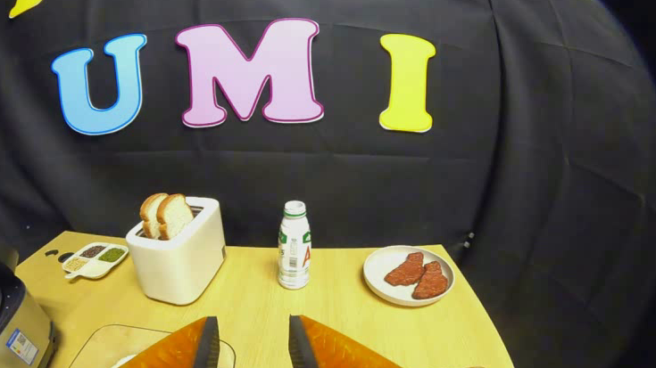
What depth would a depth sensor at the camera report for the spot at x=453, y=127 (meters)? Leave out the unit. 0.854
What depth would a depth sensor at the camera report for the spot at x=390, y=219 (meters)? Leave out the unit. 0.915
What depth would a depth sensor at the camera report for the small bottle at x=293, y=244 (meters)? Leave out the unit. 0.541
What depth would a depth sensor at the camera report for the divided seasoning dish at x=93, y=259 (meters)? Leave out the unit. 0.509
What depth would a depth sensor at the camera report for the wooden table at x=265, y=293 (meters)? Leave out the unit. 0.553
What depth would a depth sensor at the camera report for the white toaster at x=178, y=249 (meters)? Leave out the unit. 0.429
